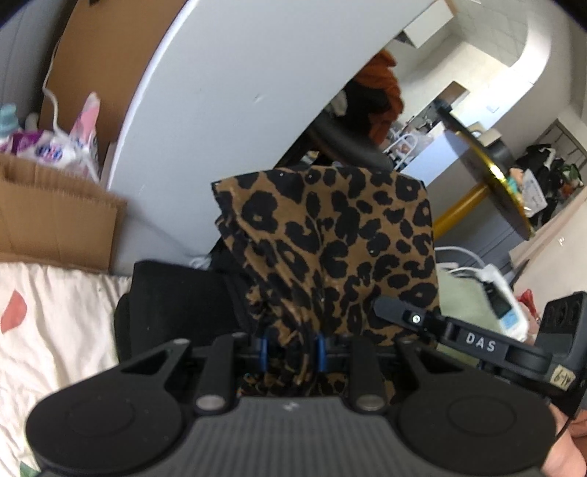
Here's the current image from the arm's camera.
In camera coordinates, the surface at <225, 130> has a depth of 0.338 metres.
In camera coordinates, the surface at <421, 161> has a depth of 1.813 metres.
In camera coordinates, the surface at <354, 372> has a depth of 0.074 metres.
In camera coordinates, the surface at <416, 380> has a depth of 0.065 metres.
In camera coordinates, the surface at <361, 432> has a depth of 0.048 metres.
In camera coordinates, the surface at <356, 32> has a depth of 0.259 metres.
